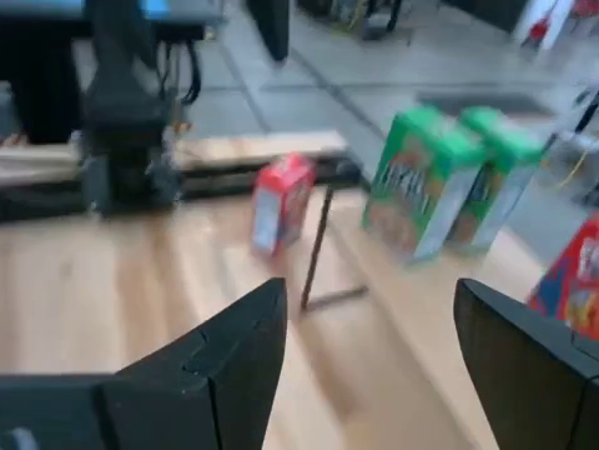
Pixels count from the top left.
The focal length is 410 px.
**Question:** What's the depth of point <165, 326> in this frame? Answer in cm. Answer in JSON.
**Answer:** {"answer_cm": 46.3}

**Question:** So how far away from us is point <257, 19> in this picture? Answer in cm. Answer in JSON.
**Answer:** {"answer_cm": 23.8}

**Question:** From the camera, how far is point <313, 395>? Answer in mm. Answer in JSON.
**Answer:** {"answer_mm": 419}

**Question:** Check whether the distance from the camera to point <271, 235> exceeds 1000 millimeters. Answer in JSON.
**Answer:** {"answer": false}

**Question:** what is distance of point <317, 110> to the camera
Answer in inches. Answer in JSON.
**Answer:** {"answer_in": 109.7}

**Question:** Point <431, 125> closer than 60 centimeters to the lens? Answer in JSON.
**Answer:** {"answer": true}

